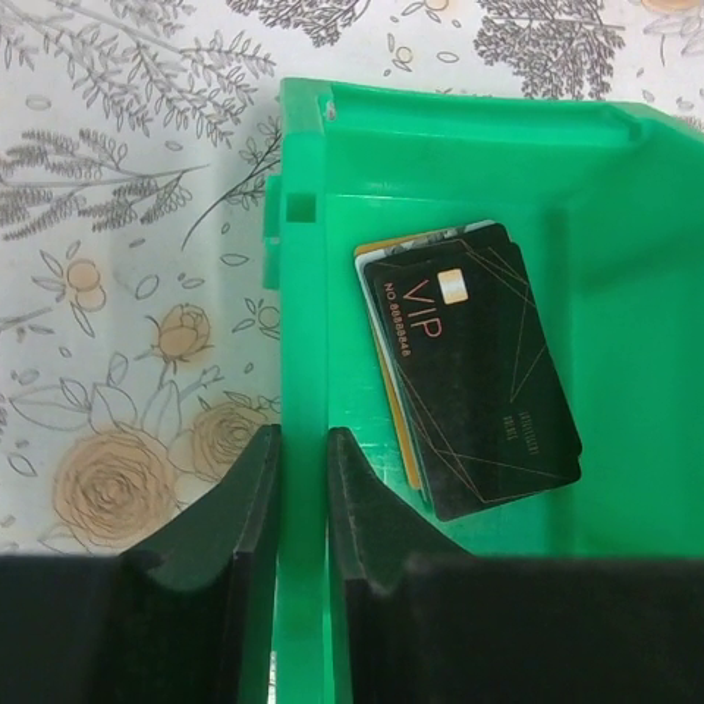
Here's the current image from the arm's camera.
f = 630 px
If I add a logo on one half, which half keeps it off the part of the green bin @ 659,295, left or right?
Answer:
left
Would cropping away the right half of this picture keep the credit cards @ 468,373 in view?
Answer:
no
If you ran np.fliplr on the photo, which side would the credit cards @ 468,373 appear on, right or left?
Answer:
left
